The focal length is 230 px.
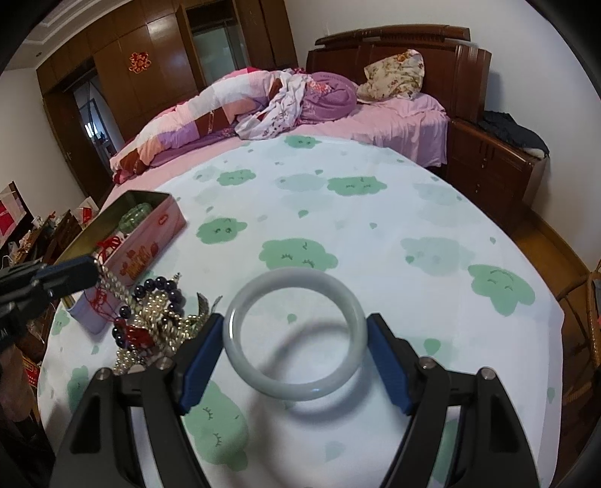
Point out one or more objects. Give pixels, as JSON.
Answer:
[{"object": "pale jade bangle", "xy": [295, 392]}, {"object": "red-corded gold bead strand", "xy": [111, 286]}]

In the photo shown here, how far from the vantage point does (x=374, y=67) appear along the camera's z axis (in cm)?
113.7

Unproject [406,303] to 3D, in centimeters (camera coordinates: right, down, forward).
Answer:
(7.4, 4.0, 14.5)

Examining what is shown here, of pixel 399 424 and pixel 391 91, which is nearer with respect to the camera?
pixel 399 424

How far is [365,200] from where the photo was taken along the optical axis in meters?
0.233

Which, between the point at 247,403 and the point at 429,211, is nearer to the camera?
the point at 247,403

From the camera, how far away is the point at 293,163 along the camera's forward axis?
324mm

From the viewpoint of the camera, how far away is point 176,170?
0.857 meters

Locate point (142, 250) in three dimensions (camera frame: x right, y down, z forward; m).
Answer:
(-0.181, 0.005, 0.221)

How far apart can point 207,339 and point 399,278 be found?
137 millimetres

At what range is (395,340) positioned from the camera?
0.084m

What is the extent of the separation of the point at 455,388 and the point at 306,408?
0.086 metres

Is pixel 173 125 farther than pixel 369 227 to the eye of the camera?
Yes

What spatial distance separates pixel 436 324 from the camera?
0.126 meters

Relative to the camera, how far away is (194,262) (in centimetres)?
22.0

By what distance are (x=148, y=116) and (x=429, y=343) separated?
3351mm

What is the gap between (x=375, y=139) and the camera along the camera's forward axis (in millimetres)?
838

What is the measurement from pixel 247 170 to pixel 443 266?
29.3 centimetres
